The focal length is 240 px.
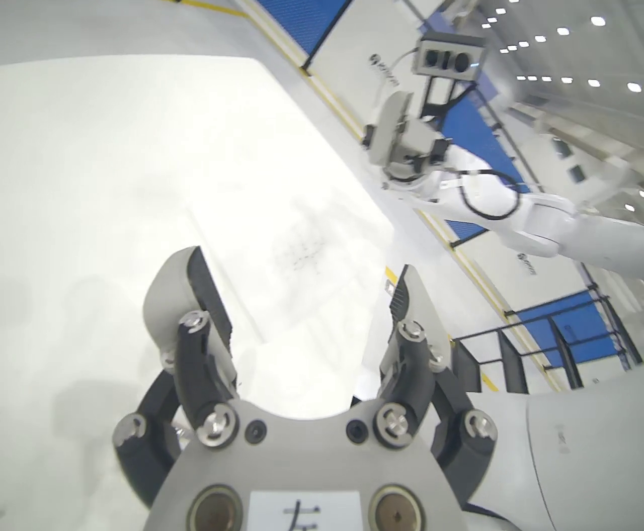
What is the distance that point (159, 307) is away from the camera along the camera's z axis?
8.2 centimetres

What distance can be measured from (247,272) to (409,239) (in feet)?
7.687

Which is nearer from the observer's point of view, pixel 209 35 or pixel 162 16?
pixel 162 16

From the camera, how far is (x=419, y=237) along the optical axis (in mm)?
2601

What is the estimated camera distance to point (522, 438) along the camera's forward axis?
32.3 centimetres

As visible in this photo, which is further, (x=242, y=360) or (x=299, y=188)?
(x=299, y=188)

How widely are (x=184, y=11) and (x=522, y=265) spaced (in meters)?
4.318

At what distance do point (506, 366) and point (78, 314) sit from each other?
2117mm

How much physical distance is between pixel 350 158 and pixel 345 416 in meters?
2.540

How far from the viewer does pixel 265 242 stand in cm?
35.9

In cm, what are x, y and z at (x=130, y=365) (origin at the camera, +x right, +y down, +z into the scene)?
(-16.0, 8.8, 20.3)

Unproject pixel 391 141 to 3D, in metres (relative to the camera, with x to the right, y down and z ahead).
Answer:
(0.063, -0.101, 0.194)

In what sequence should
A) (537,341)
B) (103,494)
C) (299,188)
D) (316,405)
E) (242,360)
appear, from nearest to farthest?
(103,494) → (242,360) → (316,405) → (299,188) → (537,341)

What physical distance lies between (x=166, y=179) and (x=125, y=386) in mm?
234

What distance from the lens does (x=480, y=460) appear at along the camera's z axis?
63 mm

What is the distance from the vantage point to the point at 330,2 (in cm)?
208.9

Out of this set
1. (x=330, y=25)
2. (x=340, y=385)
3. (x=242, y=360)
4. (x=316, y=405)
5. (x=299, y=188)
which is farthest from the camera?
(x=330, y=25)

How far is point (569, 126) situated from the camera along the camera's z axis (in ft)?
8.366

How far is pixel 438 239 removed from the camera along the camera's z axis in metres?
3.002

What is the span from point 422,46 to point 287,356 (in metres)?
0.378

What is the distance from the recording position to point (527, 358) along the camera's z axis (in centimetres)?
313.7

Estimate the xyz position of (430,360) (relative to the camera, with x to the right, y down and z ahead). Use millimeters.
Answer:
(42, 34, 85)

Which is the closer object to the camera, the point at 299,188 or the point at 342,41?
the point at 299,188
